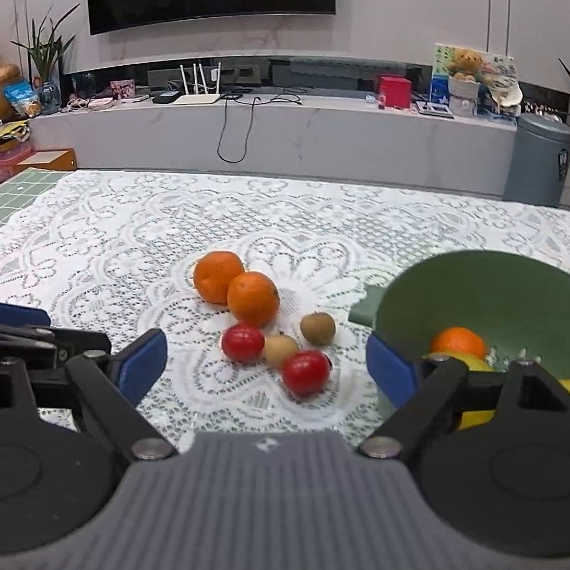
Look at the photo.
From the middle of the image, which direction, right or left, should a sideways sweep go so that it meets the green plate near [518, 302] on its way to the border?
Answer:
right
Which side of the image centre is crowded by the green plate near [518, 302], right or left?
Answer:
right
